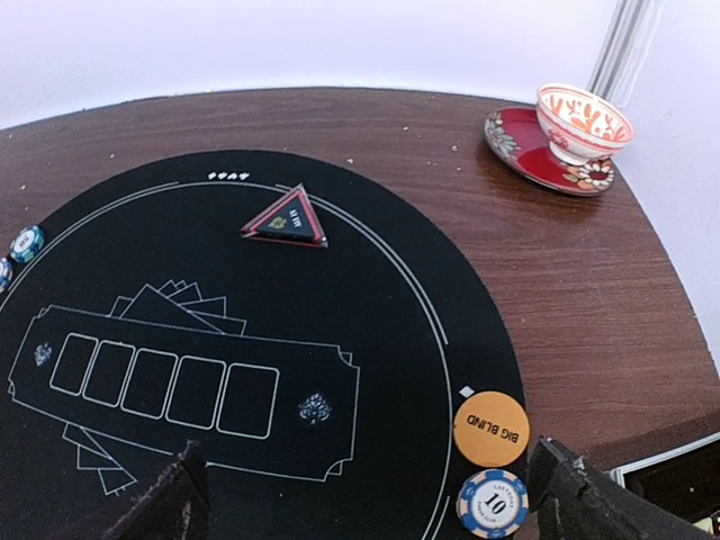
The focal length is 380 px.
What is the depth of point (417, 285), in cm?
27.2
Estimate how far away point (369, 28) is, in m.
0.42
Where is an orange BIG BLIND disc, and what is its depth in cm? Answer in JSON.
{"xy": [491, 430], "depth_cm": 20.6}
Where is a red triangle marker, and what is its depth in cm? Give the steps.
Position in the image: (288, 222)
Endpoints: (259, 239), (315, 214)
Size in the image = sqrt((315 - 259)^2 + (239 - 214)^2) = 61 px
True size ≈ 4.8 cm
Distance = focal length * true size / size in the image = 380 * 4.8 / 61 = 29.9 cm
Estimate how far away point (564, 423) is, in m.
0.21
